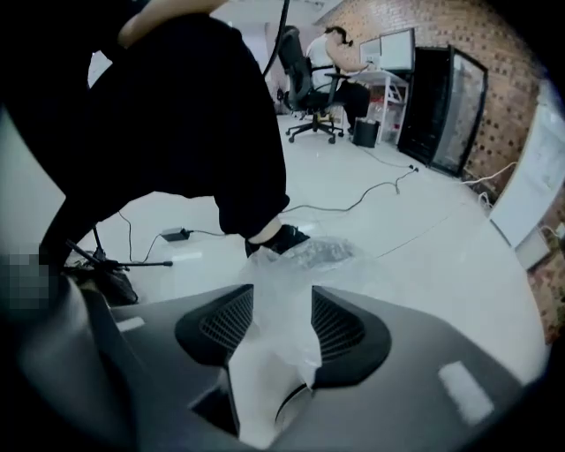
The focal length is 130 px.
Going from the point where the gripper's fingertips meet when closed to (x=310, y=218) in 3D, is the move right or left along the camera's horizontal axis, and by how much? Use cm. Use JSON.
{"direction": "right", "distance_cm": 10.7}

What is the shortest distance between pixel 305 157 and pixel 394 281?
89.8 cm

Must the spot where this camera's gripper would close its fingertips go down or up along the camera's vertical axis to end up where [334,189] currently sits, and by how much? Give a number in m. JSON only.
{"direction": "up", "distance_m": 0.206}

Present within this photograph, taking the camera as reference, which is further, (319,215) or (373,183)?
(373,183)

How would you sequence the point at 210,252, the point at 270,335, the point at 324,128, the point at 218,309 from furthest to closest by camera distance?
the point at 324,128 → the point at 210,252 → the point at 270,335 → the point at 218,309

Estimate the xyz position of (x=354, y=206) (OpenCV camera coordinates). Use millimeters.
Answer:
(293, -62, 510)

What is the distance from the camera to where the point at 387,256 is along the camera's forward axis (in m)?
0.34

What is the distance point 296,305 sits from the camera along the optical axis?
286 millimetres

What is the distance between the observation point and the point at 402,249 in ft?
1.14

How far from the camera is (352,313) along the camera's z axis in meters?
0.05

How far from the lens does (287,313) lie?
27.3cm

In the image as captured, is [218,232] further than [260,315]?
Yes

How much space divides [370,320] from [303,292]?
0.29 metres

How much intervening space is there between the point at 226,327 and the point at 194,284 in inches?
14.81

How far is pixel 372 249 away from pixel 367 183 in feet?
1.39

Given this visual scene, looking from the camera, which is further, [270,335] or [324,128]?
[324,128]

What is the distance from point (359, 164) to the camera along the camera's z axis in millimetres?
782

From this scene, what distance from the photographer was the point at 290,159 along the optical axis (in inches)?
35.92

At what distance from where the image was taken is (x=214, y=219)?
0.52 metres

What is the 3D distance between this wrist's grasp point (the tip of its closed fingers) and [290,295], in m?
0.24

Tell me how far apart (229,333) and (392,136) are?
201.9cm

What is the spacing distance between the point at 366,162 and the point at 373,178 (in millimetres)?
244

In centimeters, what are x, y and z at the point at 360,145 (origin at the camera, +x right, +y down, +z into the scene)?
(73.3, -72.1, 105.9)

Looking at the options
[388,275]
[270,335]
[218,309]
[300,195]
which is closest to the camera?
[218,309]

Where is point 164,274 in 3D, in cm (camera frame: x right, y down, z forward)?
(-41.7, 18.9, 35.8)

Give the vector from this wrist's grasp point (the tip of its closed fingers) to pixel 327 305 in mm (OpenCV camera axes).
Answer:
(35, -1, -34)

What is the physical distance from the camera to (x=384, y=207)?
488 millimetres
